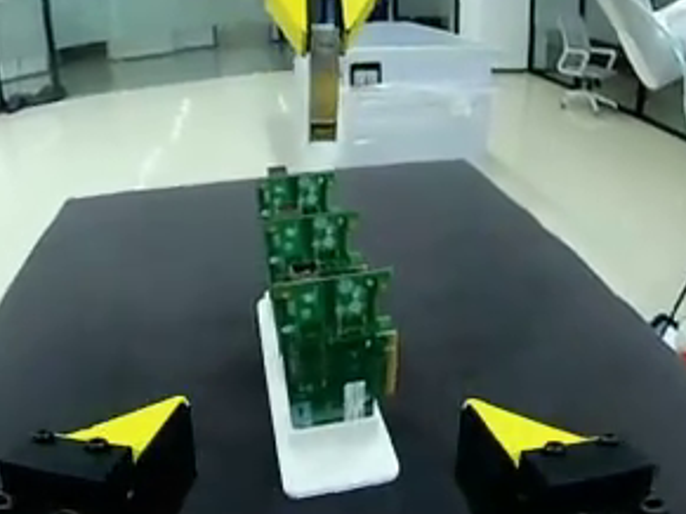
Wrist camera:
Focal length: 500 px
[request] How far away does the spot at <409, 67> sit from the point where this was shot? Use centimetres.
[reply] 240.4 centimetres
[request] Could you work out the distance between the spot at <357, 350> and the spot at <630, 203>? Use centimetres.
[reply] 293.5 centimetres
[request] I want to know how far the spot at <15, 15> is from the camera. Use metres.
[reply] 4.420 metres
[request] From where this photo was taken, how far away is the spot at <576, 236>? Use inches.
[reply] 90.7 inches
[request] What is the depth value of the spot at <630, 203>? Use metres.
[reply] 2.634 metres
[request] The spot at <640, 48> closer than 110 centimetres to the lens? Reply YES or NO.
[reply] YES
